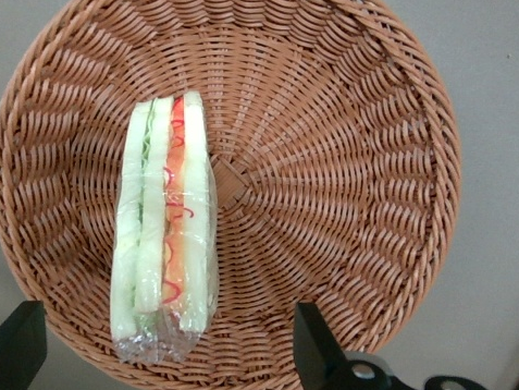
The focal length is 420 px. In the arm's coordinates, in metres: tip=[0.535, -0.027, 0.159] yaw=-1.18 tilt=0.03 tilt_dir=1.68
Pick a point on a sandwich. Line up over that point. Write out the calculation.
Sandwich: pixel (163, 233)
Spot straight below the gripper: (182, 263)
Offset right in the picture ≈ -0.010 m
Offset up in the picture ≈ 0.013 m
Picture right, in the arm's axes = (cos(yaw), sin(yaw)) = (cos(-1.18), sin(-1.18)) = (0.381, -0.925)
Picture up, in the arm's axes = (-sin(yaw), cos(yaw)) = (0.925, 0.381)
Move = offset right × picture right + offset up × picture up = -0.010 × (0.381, -0.925) + 0.013 × (0.925, 0.381) = (0.008, 0.014) m
Goal = tip + move = (0.535, -0.027) + (0.008, 0.014) = (0.543, -0.013) m
Distance to move = √(0.008² + 0.014²) = 0.016 m
Lined up already (within 0.02 m)? 0.016 < 0.02, so yes
